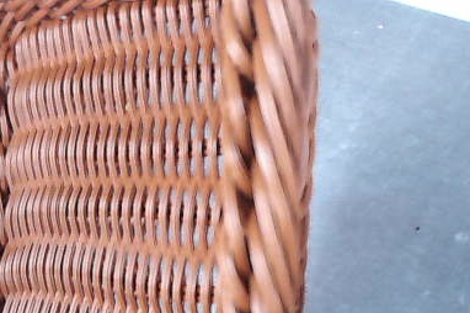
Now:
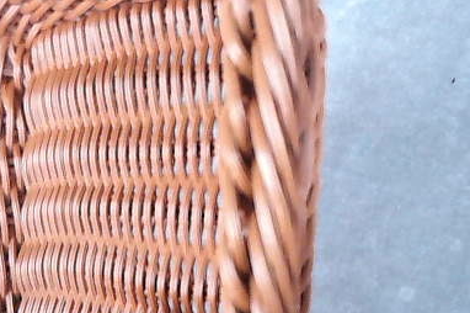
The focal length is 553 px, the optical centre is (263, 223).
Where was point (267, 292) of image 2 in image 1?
moved
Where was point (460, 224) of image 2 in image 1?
out of view
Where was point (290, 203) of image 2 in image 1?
moved
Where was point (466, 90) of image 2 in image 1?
[427, 238]
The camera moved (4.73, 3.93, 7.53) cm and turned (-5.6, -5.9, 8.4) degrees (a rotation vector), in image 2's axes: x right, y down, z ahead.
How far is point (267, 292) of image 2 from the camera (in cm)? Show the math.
In image 1: it moved, so can't triangulate
Depth by eye ≈ 9.9 cm
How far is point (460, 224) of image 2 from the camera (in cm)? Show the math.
In image 1: out of view, so can't triangulate
Depth by eye ≈ 38.5 cm
